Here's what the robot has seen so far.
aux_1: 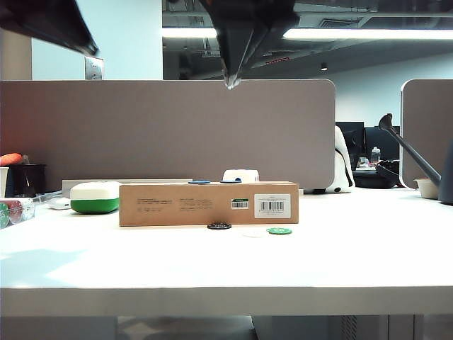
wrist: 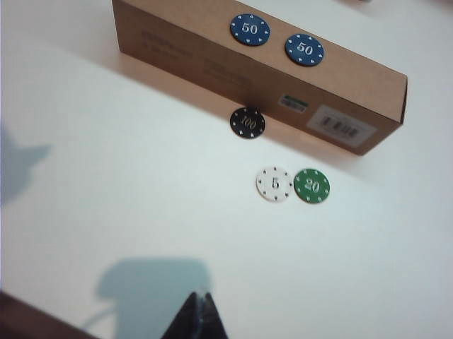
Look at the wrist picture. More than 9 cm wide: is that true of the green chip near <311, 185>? No.
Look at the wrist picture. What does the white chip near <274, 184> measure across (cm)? 3.8
